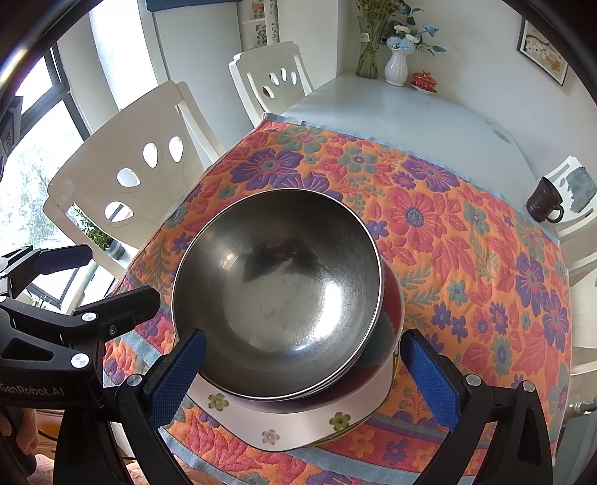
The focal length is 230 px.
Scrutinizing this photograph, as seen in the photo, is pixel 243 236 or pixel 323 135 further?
pixel 323 135

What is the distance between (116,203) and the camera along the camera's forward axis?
0.965 feet

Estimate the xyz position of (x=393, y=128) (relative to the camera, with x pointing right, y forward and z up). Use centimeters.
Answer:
(21.3, 42.9, 30.6)

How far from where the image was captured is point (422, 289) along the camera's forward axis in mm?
240

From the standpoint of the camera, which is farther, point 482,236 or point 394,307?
point 482,236

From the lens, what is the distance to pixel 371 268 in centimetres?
11.3

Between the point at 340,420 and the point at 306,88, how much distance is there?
902 mm

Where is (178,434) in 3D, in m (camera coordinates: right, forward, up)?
(-0.129, 0.168, -0.183)

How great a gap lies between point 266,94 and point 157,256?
21.48 inches

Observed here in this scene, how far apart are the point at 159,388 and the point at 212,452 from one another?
18.2cm

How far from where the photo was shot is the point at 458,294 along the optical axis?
9.19 inches

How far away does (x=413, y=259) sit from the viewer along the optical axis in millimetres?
258

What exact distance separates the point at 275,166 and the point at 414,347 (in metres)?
0.332

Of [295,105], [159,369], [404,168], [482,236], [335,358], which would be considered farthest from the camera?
[295,105]

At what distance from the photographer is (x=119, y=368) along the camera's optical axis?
0.667ft

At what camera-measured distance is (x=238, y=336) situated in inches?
5.31

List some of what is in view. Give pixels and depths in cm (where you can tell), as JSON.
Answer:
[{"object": "dark mug", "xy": [547, 203]}, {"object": "steel bowl", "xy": [276, 295], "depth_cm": 14.7}, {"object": "white vase", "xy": [394, 67]}]

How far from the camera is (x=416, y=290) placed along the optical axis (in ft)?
0.791
